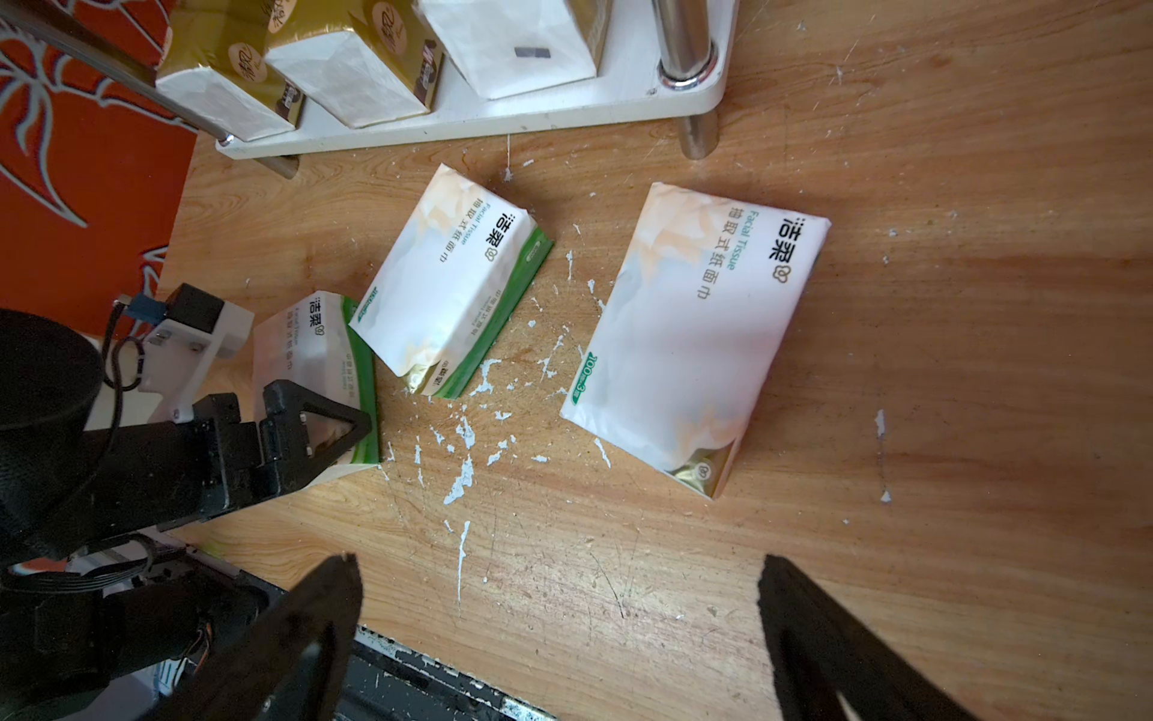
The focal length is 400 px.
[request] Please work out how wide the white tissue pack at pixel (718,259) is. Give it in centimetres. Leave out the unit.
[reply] 8.4
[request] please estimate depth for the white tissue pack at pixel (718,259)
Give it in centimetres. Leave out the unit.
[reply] 19.9
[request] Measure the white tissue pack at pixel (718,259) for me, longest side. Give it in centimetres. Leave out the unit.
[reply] 12.9
